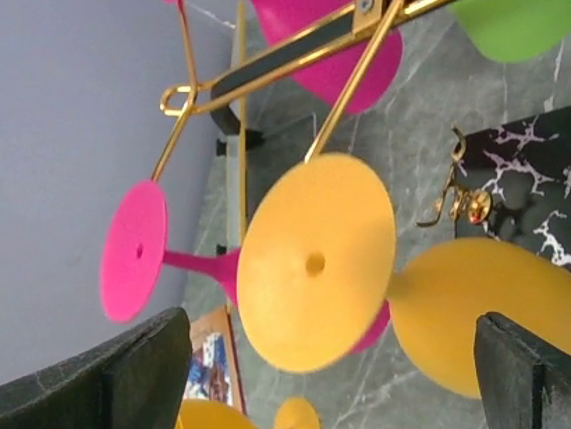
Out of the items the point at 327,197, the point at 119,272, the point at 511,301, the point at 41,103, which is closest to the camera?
the point at 327,197

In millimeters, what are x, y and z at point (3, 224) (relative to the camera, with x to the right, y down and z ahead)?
(-337, 14, 703)

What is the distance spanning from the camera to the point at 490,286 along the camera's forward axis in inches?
8.81

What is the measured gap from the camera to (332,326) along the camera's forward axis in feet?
0.556

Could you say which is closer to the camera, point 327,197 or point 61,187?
point 327,197

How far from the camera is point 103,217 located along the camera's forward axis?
2.544ft

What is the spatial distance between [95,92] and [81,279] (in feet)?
0.809

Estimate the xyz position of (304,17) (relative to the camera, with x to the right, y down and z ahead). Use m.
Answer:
(0.014, -0.139, 0.401)

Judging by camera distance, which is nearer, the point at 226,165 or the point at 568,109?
the point at 568,109

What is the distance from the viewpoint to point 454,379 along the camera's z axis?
9.19 inches

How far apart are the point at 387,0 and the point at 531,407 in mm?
168

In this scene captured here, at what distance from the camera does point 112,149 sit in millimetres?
778

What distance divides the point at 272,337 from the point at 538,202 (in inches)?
12.13

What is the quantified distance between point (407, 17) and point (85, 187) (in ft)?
2.082

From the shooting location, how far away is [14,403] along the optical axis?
0.083 meters

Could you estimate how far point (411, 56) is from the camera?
57.5 centimetres

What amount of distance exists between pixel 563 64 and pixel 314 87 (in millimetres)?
212

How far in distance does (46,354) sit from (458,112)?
59.6 centimetres

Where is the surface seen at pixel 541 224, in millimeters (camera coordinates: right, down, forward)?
(199, 8, 407)

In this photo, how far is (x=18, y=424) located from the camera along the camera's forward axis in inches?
2.83

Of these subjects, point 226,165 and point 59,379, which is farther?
point 226,165

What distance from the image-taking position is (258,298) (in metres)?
0.200

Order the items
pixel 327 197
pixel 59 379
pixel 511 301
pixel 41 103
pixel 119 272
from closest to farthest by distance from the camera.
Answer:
pixel 59 379, pixel 327 197, pixel 511 301, pixel 119 272, pixel 41 103
